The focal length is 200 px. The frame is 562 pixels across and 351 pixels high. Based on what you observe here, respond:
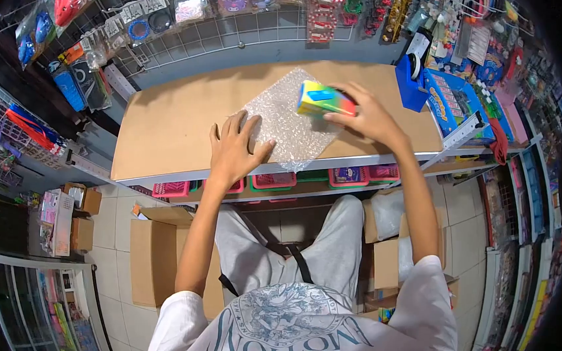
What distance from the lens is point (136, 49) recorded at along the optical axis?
36.5 centimetres

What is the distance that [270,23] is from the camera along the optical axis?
0.394m

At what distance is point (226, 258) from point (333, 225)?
354mm

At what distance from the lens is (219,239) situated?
0.610 meters

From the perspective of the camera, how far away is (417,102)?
417 millimetres

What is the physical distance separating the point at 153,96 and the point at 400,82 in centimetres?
71.1

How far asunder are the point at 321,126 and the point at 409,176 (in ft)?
0.687

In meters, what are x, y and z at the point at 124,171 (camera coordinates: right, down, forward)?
(-0.394, -0.013, 0.405)

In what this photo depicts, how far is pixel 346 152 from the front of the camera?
1.339 feet

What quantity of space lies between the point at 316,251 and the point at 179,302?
0.423 metres

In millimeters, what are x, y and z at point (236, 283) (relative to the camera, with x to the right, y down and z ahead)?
(-123, 315, 519)

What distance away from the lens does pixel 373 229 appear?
763 mm

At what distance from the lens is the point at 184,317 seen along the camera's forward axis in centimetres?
23.1

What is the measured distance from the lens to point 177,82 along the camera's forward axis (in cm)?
48.8

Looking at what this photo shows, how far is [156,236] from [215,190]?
2.350 feet

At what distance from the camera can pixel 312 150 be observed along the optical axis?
40.7 cm

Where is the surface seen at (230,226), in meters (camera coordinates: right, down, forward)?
(-0.164, 0.167, 0.637)

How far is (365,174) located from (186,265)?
572mm
